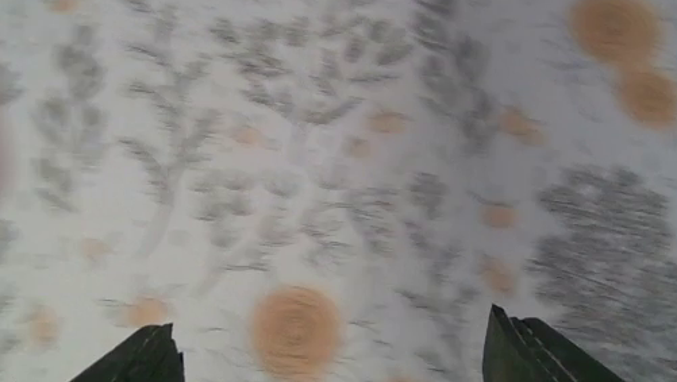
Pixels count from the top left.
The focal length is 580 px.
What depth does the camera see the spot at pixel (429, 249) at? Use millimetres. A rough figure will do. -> Approximately 265 mm.
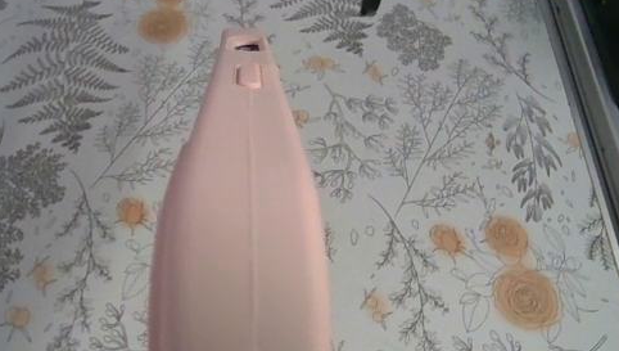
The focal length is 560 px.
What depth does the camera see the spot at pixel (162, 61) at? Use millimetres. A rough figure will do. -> Approximately 425 mm.
